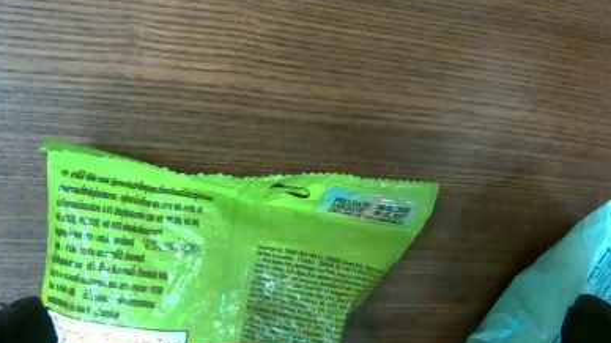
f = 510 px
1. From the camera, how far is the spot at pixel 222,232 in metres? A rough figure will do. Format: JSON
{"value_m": 0.18}
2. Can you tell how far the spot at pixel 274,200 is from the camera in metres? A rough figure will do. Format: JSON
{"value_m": 0.19}
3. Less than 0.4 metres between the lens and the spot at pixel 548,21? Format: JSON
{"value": true}
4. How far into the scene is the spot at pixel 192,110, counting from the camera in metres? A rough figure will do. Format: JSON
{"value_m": 0.20}
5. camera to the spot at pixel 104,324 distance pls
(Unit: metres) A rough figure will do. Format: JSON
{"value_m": 0.17}
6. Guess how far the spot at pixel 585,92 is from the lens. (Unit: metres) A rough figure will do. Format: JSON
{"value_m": 0.25}
